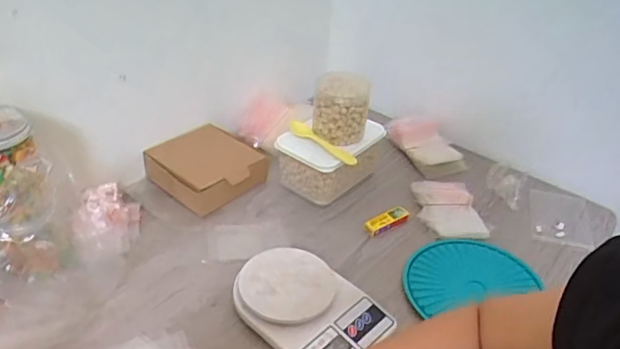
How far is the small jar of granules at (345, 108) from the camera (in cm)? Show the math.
Edge pixels: (341, 71), (341, 146)
True size parallel to the image plane ≈ 13.4 cm
Apparent size = 146 - 71 = 75 px
Focal length ≈ 500 px
Distance from the camera = focal length · true size / apparent size = 500 · 13.4 / 75 = 89.3 cm
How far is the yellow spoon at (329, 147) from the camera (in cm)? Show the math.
Edge pixels: (290, 123), (357, 162)
True size parallel to the image plane ≈ 13.9 cm
Apparent size = √((357 - 290)² + (162 - 123)²) = 78 px
Distance from the camera = focal length · true size / apparent size = 500 · 13.9 / 78 = 89.1 cm
